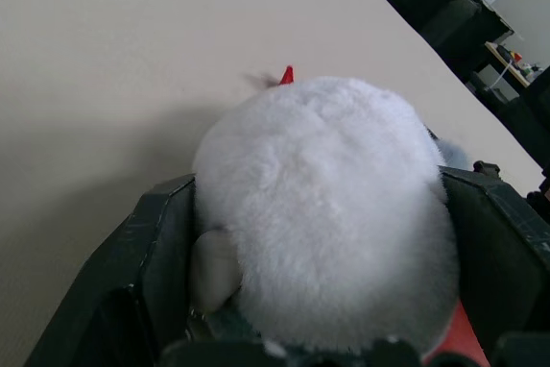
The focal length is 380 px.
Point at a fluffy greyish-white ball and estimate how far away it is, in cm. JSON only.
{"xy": [323, 194], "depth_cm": 7.8}
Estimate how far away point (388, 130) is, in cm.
9.3
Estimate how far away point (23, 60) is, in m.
0.116
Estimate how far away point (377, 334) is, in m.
0.072
